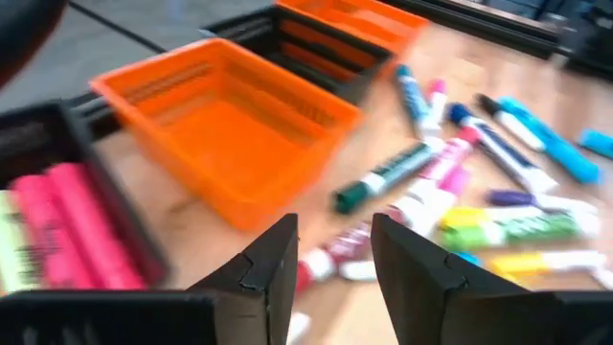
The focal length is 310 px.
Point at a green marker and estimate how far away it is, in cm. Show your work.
Pixel: (405, 163)
Edge pixels: (382, 164), (395, 184)
Size in pixels = sqrt((395 - 382)^2 + (184 - 164)^2) = 24 px
Real size ≈ 1.8 cm
Depth = focal length * real size / size in pixels = 310 * 1.8 / 24 = 23.2 cm
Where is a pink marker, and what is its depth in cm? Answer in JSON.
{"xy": [101, 247], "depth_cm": 16.8}
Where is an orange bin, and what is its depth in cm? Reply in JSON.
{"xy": [239, 126], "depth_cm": 27.3}
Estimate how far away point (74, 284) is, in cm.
15.4
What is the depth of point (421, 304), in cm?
7.0
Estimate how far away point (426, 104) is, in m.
0.31
